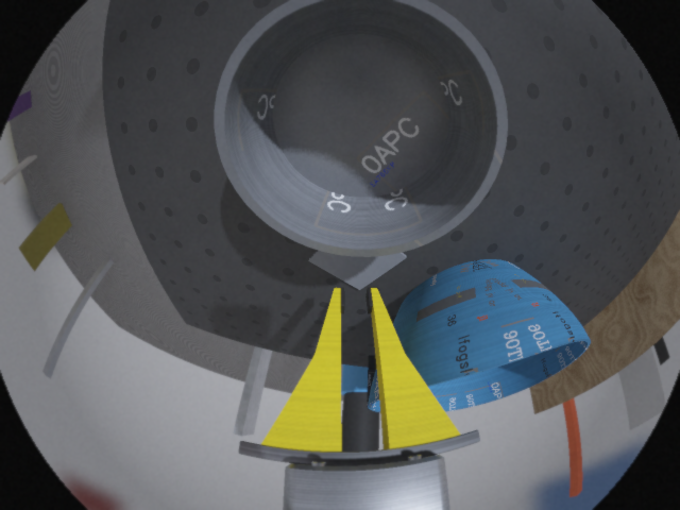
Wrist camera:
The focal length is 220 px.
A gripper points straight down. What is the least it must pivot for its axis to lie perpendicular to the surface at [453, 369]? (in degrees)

83

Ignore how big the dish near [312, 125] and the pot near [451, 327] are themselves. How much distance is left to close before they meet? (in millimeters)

51

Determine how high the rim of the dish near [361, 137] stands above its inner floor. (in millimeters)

37

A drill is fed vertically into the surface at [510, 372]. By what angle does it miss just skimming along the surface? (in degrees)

15

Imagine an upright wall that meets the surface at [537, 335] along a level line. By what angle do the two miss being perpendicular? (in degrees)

83

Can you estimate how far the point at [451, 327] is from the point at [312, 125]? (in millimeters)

124

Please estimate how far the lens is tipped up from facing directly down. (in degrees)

44

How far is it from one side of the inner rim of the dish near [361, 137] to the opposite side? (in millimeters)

94

